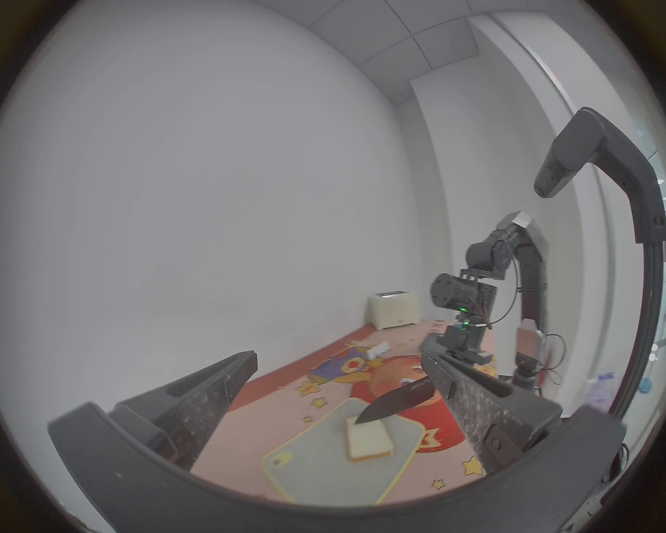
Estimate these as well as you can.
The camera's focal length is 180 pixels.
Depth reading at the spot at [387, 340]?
The depth is 72cm.
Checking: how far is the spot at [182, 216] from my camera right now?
Close to 41cm.
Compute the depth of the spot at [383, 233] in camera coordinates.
Estimated at 95cm.
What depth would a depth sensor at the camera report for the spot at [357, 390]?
It's roughly 43cm from the lens.
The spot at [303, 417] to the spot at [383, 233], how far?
Approximately 88cm.
